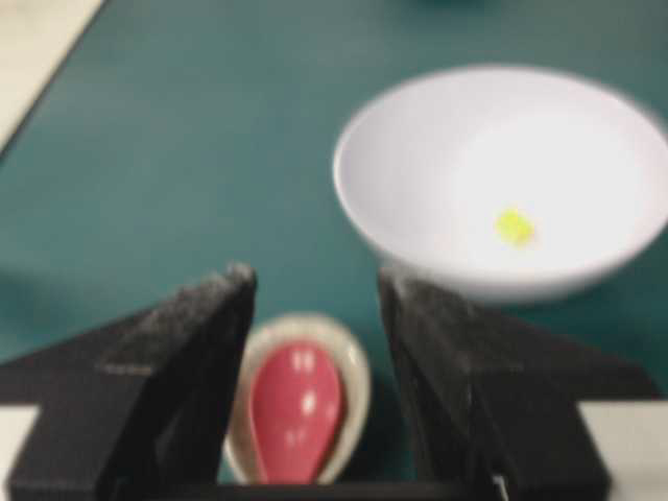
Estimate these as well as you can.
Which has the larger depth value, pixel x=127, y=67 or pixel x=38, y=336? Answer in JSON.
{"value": "pixel x=127, y=67"}

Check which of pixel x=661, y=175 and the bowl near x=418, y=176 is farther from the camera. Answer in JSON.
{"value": "bowl near x=418, y=176"}

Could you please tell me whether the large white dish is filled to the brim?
No, the large white dish is mostly empty.

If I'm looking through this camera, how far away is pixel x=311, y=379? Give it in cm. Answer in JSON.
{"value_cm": 29.9}

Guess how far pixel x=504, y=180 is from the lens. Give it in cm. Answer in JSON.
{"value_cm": 38.0}

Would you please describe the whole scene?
The dark jaws of a gripper reach in from the bottom of a slightly blurry view of a dark green surface. A large white bowl with a small yellow object inside sits towards the right, and a smaller, pale round container holding a shiny red object lies between the jaws. Pale areas are also visible at the upper left corner and along the lower edges.

